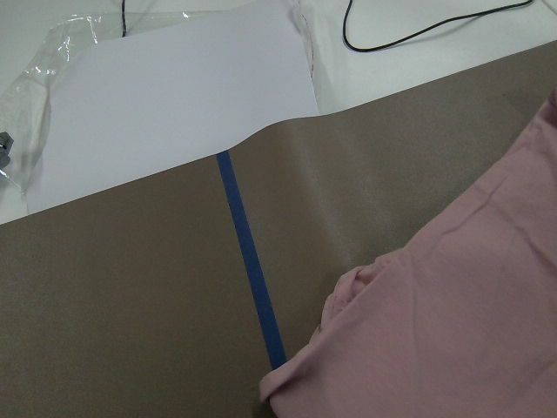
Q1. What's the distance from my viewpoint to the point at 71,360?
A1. 25.8 centimeters

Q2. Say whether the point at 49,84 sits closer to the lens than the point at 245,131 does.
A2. no

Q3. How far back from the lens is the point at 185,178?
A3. 31.1 centimeters

